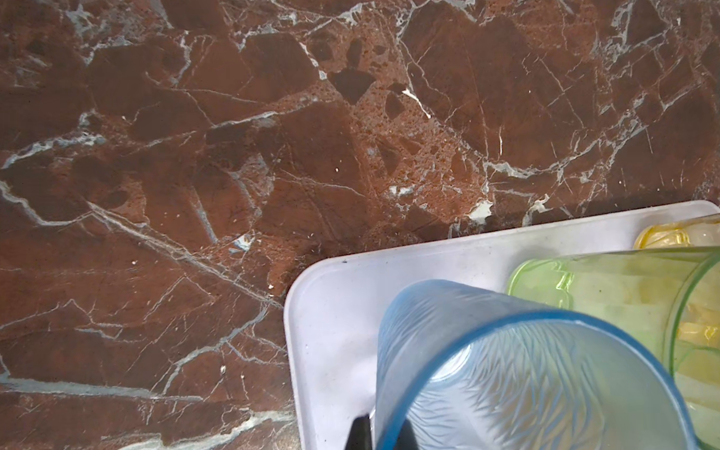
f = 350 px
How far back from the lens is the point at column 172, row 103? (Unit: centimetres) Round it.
Approx. 24 centimetres
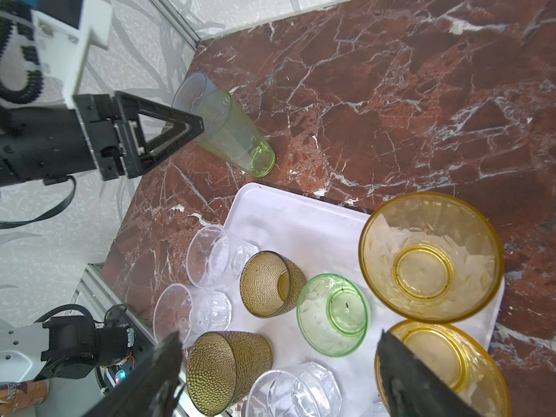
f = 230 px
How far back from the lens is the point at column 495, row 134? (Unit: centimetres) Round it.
Approx. 28 centimetres
